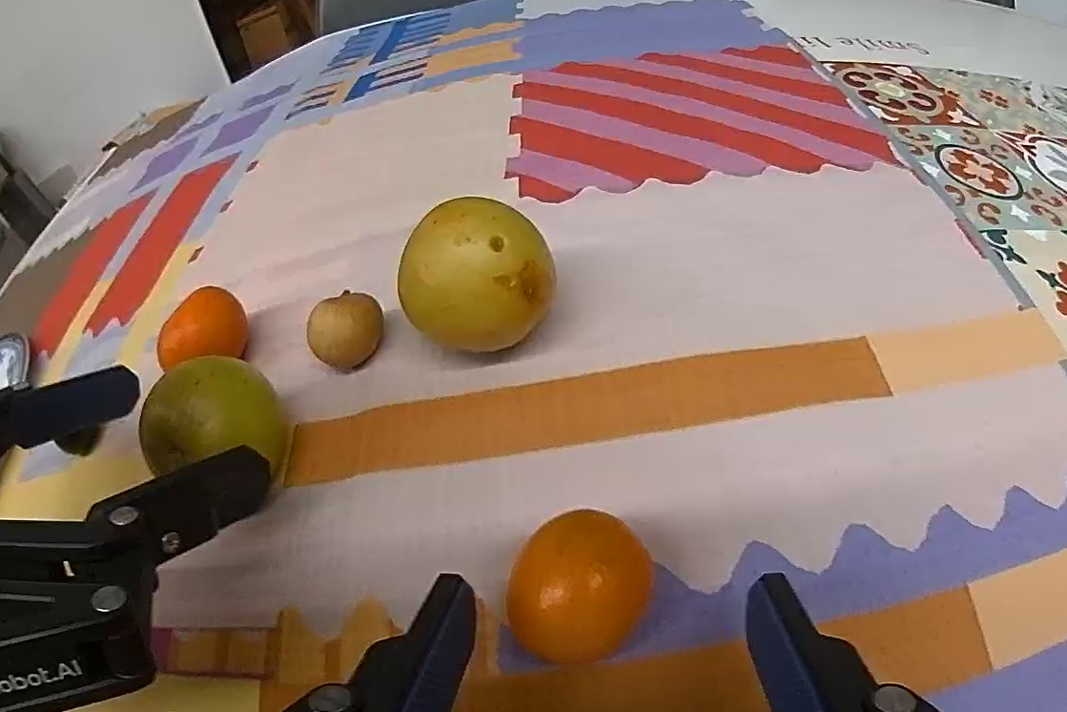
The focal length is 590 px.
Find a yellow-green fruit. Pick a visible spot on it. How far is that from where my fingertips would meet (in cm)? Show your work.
Where the fingertips would meet: pixel (616, 590), depth ≈ 12.9 cm
Yellow-green fruit: pixel (477, 267), depth ≈ 15.6 cm
Ahead = object depth − fingertip depth = 15.6 − 12.9 = 2.7 cm
Right of the fingertips ≈ -3.8 cm
Down from the fingertips ≈ -8.1 cm
Distance = √(ahead² + right² + down²) = √(2.7² + (-3.8)² + (-8.1)²) = 9.3 cm
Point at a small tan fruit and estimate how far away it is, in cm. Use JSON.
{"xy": [344, 327], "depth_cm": 17.7}
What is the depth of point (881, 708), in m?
0.07
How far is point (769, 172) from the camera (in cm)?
23.8
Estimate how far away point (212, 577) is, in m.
0.15
